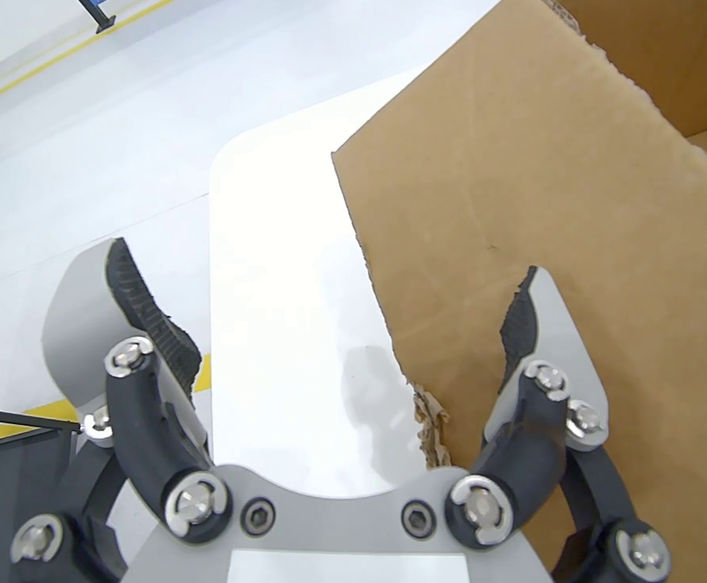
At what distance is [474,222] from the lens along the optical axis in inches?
5.65

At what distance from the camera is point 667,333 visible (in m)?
0.108

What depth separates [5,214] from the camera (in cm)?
158.7

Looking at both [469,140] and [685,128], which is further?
[685,128]

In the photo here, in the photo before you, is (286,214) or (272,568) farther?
(286,214)

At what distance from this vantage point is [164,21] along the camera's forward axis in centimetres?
196.6

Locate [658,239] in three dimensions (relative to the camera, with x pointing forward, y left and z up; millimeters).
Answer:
(112, -90, 15)

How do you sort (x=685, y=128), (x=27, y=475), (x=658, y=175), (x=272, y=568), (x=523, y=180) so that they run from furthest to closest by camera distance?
(x=27, y=475) > (x=685, y=128) > (x=523, y=180) > (x=658, y=175) > (x=272, y=568)

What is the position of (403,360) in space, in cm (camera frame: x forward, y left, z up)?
(15.4, -1.9, -2.7)

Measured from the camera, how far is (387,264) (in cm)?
17.0

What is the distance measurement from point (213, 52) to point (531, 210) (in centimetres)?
206.2

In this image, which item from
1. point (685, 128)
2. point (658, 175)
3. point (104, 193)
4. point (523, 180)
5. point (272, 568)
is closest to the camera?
point (272, 568)

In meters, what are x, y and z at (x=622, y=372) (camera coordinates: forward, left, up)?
(0.114, -0.078, -0.024)

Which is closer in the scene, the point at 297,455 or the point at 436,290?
the point at 436,290

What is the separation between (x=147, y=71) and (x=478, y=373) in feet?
7.514

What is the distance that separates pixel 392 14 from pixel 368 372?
5.560 ft

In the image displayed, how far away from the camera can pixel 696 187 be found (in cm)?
10.6

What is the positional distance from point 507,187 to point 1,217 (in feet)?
7.352

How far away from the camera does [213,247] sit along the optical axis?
0.340 metres

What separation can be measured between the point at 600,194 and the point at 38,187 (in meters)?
2.191

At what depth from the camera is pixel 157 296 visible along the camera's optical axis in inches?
47.19

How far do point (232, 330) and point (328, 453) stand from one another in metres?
0.119

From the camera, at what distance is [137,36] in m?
1.971
